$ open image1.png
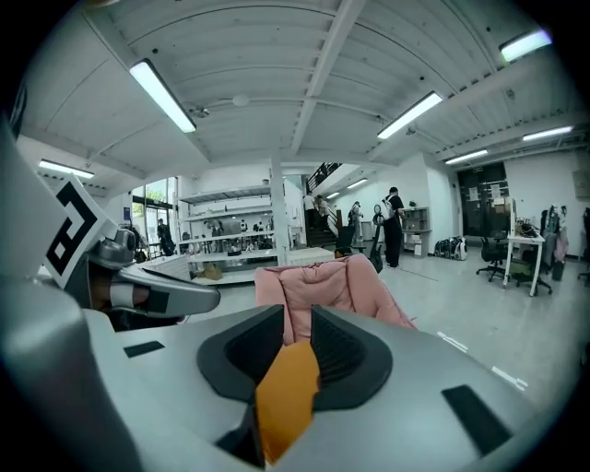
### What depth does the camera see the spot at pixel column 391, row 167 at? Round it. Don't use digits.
eleven feet

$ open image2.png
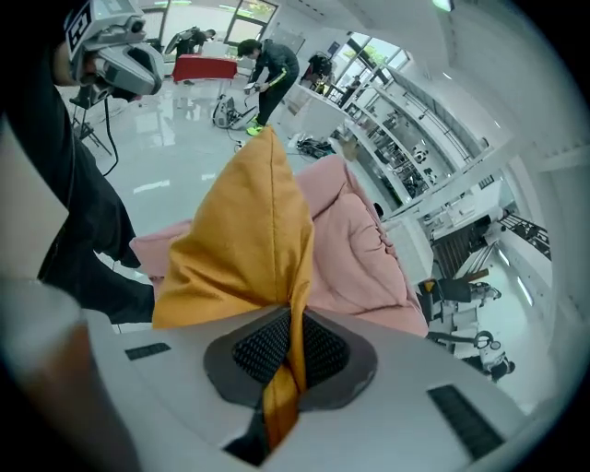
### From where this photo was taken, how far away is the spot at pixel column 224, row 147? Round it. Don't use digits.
four feet

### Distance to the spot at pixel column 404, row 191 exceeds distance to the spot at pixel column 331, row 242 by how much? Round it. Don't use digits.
five feet

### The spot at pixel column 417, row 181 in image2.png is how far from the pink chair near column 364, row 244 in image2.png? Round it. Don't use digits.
nine feet

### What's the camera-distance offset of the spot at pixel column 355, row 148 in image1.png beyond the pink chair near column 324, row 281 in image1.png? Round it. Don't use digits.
seven feet

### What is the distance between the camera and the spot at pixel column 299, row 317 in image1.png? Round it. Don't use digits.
two feet

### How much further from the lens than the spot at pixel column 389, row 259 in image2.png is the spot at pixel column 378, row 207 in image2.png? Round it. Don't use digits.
five feet

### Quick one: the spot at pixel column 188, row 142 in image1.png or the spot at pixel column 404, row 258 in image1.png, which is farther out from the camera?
the spot at pixel column 404, row 258 in image1.png

